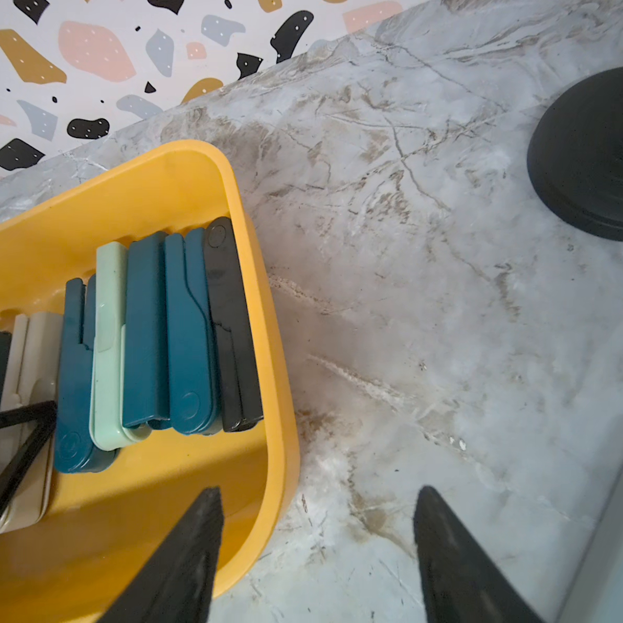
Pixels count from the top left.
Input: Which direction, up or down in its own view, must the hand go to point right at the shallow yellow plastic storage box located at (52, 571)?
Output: down
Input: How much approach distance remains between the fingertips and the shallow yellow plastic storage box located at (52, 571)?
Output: about 7.5 cm
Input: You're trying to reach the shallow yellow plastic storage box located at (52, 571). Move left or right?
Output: left
